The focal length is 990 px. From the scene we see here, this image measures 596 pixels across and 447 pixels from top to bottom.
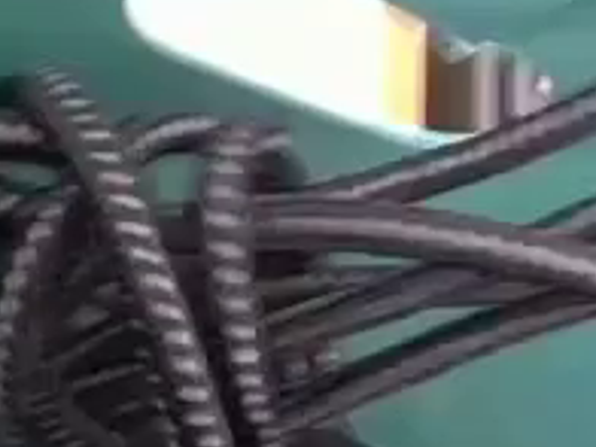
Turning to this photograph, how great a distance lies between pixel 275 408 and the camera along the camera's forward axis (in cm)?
9.9

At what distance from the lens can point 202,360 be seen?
9.3 centimetres

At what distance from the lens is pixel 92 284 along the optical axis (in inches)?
4.03

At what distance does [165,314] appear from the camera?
92mm

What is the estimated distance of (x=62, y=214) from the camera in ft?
0.319

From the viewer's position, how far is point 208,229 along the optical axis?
0.095 m

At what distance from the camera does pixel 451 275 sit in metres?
0.112
